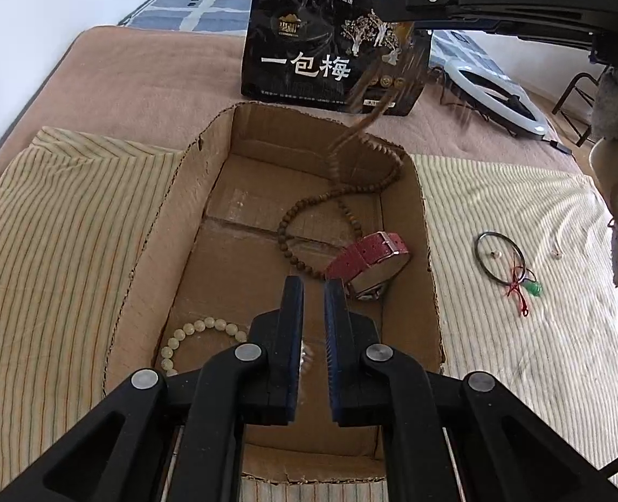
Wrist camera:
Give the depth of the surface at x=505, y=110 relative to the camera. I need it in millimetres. Around 459 millimetres
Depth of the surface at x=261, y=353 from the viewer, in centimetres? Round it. Around 8 centimetres
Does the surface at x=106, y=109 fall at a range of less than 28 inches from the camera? Yes
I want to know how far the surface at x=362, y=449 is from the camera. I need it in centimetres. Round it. Around 19 centimetres
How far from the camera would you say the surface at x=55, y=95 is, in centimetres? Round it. Around 30 centimetres
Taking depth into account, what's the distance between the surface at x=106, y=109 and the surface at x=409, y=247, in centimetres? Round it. Around 35 centimetres
